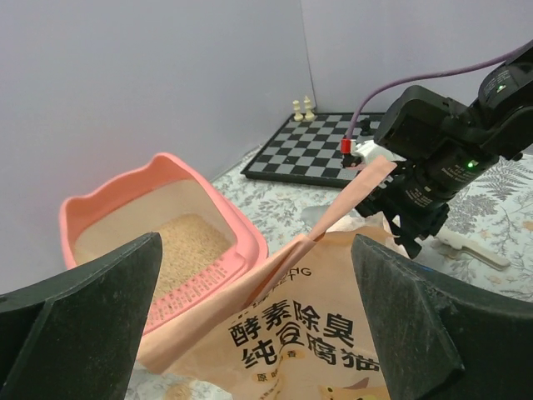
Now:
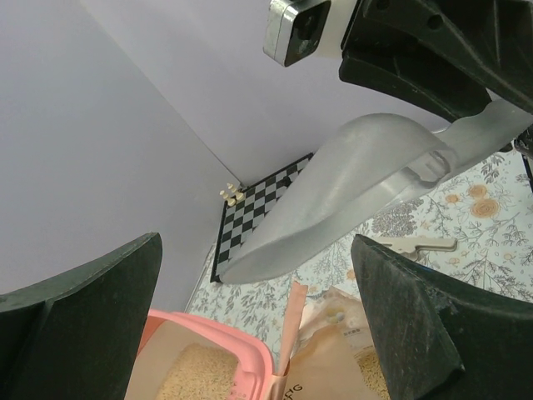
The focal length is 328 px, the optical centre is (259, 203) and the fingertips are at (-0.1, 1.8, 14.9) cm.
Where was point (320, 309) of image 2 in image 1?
[357, 227]
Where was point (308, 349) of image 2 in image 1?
[342, 239]
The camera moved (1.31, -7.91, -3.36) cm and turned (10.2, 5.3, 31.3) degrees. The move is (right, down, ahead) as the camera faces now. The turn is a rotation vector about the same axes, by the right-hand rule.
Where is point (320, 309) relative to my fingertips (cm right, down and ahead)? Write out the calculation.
Match in image 1: (357, 227)
Lens distortion: small
Without the rotation = (357, 227) rotated by (-10.2, -5.3, -31.3) degrees = (341, 236)
Parallax in y = 236 - 309 = -73 px
Pixels from centre = 236 - 203 = 33 px
Depth = (focal length · move down - pixels from centre · move ahead) / parallax = (328 · (-7.91) - 33 · (-3.36)) / (-73) = (-2594.48 - (-110.88)) / (-73) = -2483.6 / (-73) = 34.0 cm
Right of the camera = (x - centre x) · depth / focal length = (320 - 259) · 34.0 / 328 = 6.3 cm
Down from the camera = (y - centre y) · depth / focal length = (309 - 203) · 34.0 / 328 = 11.0 cm
Offset = (right, down, depth) - fingertips = (6.3, 11.0, 34.0) - (-0.1, 1.8, 14.9) = (6.4, 9.2, 19.1) cm
Between the fingers? no
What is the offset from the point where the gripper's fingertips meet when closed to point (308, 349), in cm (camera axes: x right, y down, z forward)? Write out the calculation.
Match in image 1: (342, 239)
Lens distortion: small
Without the rotation = (342, 239) rotated by (-10.2, -5.3, -31.3) degrees = (335, 254)
Parallax in y = 254 - 349 = -95 px
Pixels from centre = 254 - 203 = 51 px
Depth = (focal length · move down - pixels from centre · move ahead) / parallax = (328 · (-7.91) - 51 · (-3.36)) / (-95) = (-2594.48 - (-171.36)) / (-95) = -2423.12 / (-95) = 25.5 cm
Right of the camera = (x - centre x) · depth / focal length = (308 - 259) · 25.5 / 328 = 3.8 cm
Down from the camera = (y - centre y) · depth / focal length = (349 - 203) · 25.5 / 328 = 11.4 cm
Offset = (right, down, depth) - fingertips = (3.8, 11.4, 25.5) - (-0.1, 1.8, 14.9) = (3.9, 9.6, 10.6) cm
Between the fingers? no
